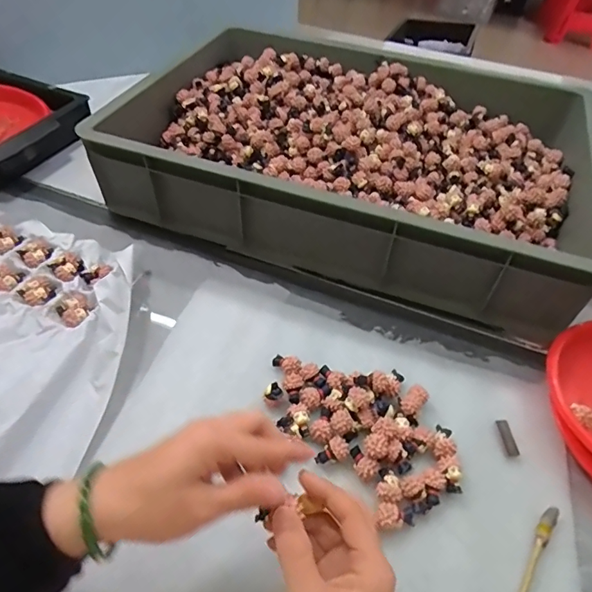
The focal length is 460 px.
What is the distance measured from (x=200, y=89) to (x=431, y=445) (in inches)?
23.34

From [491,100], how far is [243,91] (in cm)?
39.1

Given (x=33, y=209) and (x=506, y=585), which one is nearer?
(x=506, y=585)

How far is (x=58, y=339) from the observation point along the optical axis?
18.24 inches

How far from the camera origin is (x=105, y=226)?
0.617 m

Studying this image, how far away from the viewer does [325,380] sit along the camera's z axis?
453mm

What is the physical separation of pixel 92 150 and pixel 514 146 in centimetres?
58.5

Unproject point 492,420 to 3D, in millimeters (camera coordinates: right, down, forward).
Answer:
(190, 120, 445)

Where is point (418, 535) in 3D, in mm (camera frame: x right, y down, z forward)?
(98, 191, 372)

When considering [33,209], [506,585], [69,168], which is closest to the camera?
[506,585]

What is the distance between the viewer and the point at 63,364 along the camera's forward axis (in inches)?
17.66

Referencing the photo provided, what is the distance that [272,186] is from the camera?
0.480 m

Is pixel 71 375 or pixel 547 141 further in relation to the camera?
pixel 547 141

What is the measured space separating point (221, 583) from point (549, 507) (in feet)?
0.903

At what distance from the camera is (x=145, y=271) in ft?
1.850

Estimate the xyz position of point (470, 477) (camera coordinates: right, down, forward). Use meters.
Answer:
(0.153, 0.158, 0.404)

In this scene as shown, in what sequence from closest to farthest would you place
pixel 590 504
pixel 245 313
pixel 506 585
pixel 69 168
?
pixel 506 585, pixel 590 504, pixel 245 313, pixel 69 168

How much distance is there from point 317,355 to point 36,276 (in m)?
0.324

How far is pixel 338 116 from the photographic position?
0.692m

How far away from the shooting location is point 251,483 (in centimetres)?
28.3

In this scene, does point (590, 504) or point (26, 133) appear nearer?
point (590, 504)

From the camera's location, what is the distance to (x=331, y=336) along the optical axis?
1.654 ft

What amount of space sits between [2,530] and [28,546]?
0.018 meters
